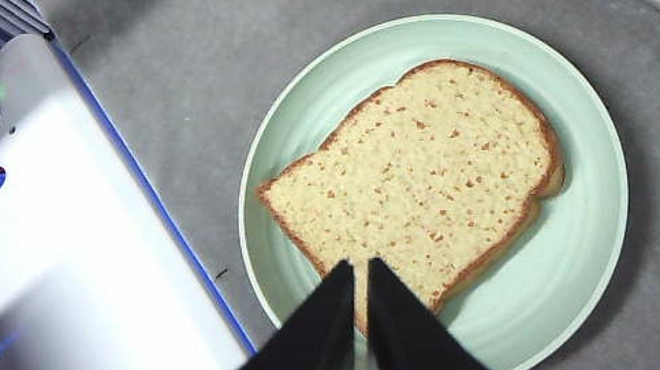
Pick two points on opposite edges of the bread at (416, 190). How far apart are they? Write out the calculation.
True size ≈ 14.0 cm
Endpoints: (319, 272), (527, 99)
Size in pixels = √((527 - 319)² + (272 - 99)²) = 271 px
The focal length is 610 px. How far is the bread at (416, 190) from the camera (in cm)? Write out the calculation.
Depth = focal length · true size / size in pixels = 610 · 14.0 / 271 = 31.5 cm
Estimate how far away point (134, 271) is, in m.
0.38
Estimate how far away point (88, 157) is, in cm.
42.2
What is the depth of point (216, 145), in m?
0.40
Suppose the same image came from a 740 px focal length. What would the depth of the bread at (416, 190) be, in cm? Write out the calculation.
Depth = focal length · true size / size in pixels = 740 · 14.0 / 271 = 38.2 cm
